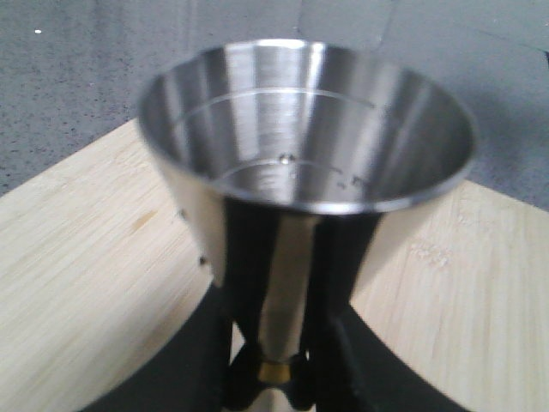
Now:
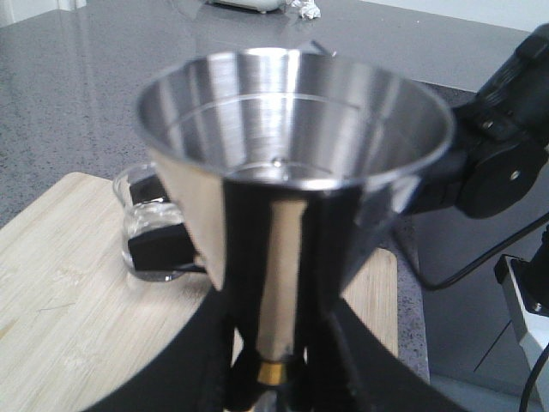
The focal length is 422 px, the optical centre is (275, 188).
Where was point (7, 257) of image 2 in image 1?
[142, 147]
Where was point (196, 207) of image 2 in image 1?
moved
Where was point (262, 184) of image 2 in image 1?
moved
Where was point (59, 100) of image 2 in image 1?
[182, 16]
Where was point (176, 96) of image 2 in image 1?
moved
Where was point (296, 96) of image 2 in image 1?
moved
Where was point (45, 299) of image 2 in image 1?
hidden
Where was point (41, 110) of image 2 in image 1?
[164, 22]
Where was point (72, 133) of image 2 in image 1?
[196, 47]
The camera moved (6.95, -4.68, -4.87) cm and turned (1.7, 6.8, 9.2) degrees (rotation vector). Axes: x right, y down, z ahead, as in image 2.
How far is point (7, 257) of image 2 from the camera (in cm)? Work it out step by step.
Match in image 1: (142, 147)
Lens distortion: small
Without the rotation = (142, 147) rotated by (-1.7, -6.8, -9.2) degrees = (81, 185)
Disparity in x = 81 - 7 = 74 px
Pixels from centre = 81 - 275 = -194 px
Depth = (focal length · move right - pixels from centre · move ahead) / disparity = (422 · 6.95 - (-194) · (-4.87)) / 74 = (2932.9 - 944.78) / 74 = 1988.12 / 74 = 26.9 cm
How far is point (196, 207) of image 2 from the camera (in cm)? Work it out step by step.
Match in image 1: it moved, so can't triangulate
Estimated depth ≈ 6.3 cm
